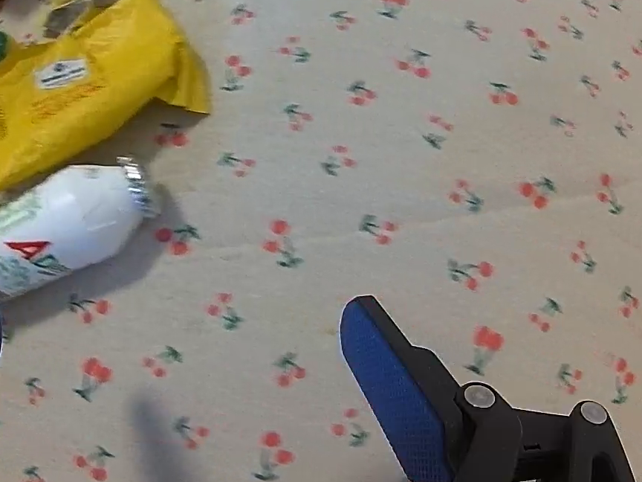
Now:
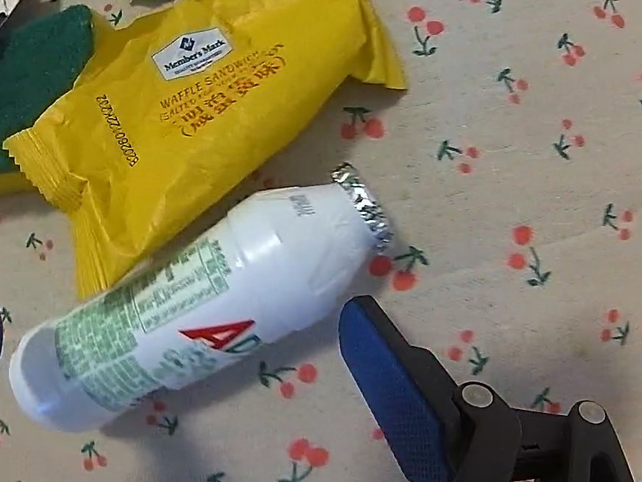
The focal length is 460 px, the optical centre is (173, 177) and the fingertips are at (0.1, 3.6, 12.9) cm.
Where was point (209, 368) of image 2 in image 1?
[24, 277]
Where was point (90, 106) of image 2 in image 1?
out of view
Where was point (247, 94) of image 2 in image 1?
[77, 102]
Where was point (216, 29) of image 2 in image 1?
[81, 59]
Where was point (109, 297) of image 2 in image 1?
out of view
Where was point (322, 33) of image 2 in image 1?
[140, 67]
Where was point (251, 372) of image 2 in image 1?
[63, 298]
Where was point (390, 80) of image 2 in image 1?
[192, 105]
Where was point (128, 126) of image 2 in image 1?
[7, 115]
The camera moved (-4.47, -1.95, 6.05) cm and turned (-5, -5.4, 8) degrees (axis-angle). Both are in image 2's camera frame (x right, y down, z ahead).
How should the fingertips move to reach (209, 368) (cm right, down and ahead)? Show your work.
Match in image 1: (24, 277)
Lens distortion: too large to triangulate
Depth by eye ≈ 11.0 cm
Right of the camera ≈ 0.9 cm
Down from the camera ≈ 4.9 cm
From the fingertips = (right, down, depth) - fingertips = (0.9, 4.9, 11.0) - (0.1, 3.6, 12.9) = (0.8, 1.3, -1.9) cm
Is that point where the fingertips would close? yes
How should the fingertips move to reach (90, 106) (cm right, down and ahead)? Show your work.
Match in image 1: out of view, so can't triangulate
Depth by eye ≈ 13.0 cm
Right of the camera = (x - centre x) · depth / focal length = (90 - 173) · 13.0 / 460 = -2.3 cm
Down from the camera = (y - centre y) · depth / focal length = (106 - 177) · 13.0 / 460 = -2.0 cm
From the fingertips = (right, down, depth) - fingertips = (-2.3, -2.0, 13.0) - (0.1, 3.6, 12.9) = (-2.4, -5.6, 0.1) cm
Is that point where the fingertips would close? no
